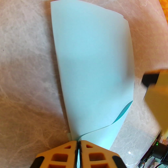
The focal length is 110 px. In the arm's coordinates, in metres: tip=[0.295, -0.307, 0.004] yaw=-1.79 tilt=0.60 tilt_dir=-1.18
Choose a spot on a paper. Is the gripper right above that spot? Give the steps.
Paper: pixel (92, 73)
Where the gripper would land: (69, 138)
Error right in the picture: about 0.018 m
Error up in the picture: about 0.057 m
Picture right, in the arm's axes = (cos(yaw), sin(yaw)) = (cos(-1.79), sin(-1.79)) = (-0.217, -0.976)
Picture up, in the arm's axes = (-sin(yaw), cos(yaw)) = (0.976, -0.217)
Move = error right * picture right + error up * picture up = 0.018 * (-0.217, -0.976) + 0.057 * (0.976, -0.217) = (0.052, -0.030) m
Target = tip + move = (0.295, -0.307) + (0.052, -0.030) = (0.347, -0.337) m
Length of the move = sqrt(0.052^2 + (-0.030)^2) = 0.060 m
Lined up (within 0.02 m)? 0.060 >= 0.02, so no
